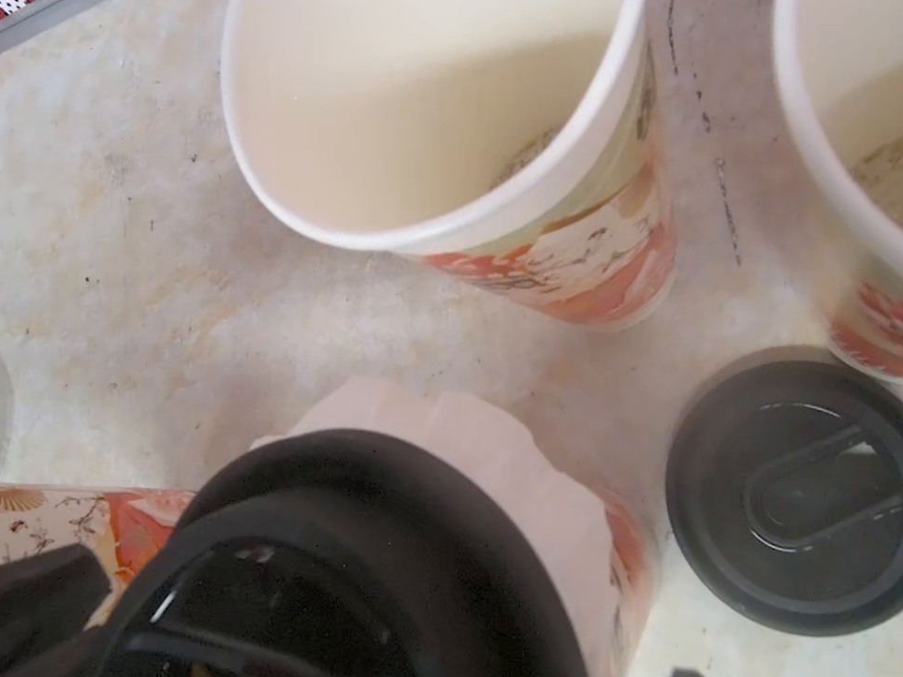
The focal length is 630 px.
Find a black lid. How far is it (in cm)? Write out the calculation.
Location: (807, 474)
Edge pixels: (714, 592), (902, 404)
Span in the image = √((902 - 714)² + (592 - 404)²) = 266 px
True span ≈ 8.7 cm
Distance from the camera = focal length × true span / span in the image = 630 × 8.7 / 266 = 20.6 cm
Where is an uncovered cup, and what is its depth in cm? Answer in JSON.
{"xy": [439, 61], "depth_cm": 18.1}
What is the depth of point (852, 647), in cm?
21.9
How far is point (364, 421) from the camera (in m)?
0.110
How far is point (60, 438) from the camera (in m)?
0.408
